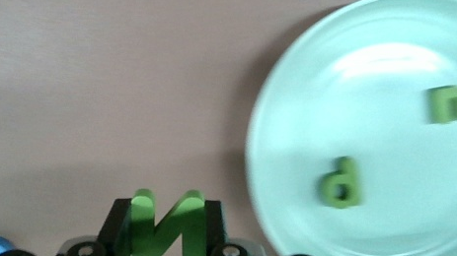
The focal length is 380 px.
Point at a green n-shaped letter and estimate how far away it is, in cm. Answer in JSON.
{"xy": [450, 103], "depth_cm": 24.7}
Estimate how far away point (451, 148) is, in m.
0.25
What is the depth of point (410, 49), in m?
0.25
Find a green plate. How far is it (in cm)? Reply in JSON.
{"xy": [360, 92], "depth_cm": 25.0}
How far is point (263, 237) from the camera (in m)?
0.26
